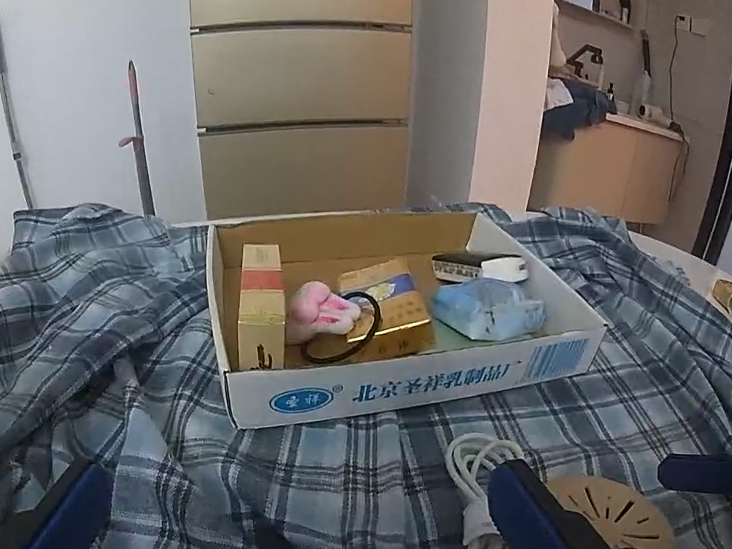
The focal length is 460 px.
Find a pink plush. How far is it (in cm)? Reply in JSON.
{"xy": [320, 312], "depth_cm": 27.3}
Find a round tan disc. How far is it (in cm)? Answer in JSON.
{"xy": [620, 516], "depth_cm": 15.7}
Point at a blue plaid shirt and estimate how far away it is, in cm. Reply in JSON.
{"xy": [18, 364], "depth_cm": 25.0}
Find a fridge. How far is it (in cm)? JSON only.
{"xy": [300, 29], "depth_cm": 86.3}
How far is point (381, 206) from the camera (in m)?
1.149
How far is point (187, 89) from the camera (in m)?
1.331
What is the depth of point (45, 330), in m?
0.271
